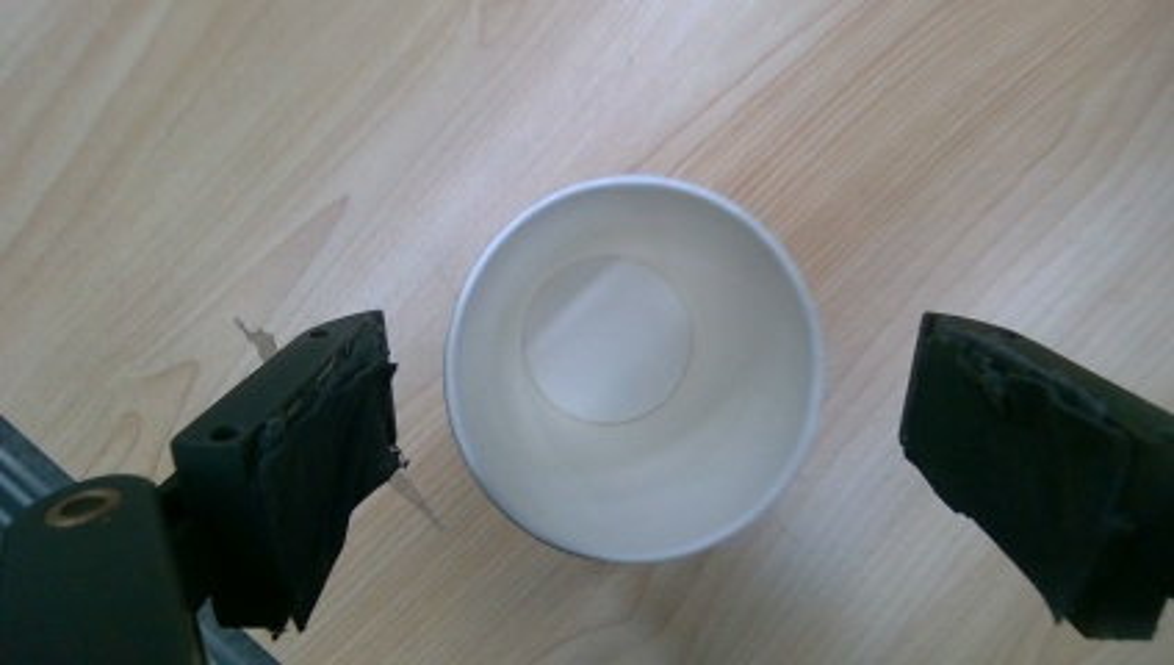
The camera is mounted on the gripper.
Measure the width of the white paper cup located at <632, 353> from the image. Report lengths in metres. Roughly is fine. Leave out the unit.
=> 0.07
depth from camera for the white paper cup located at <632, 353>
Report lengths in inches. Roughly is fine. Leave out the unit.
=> 8
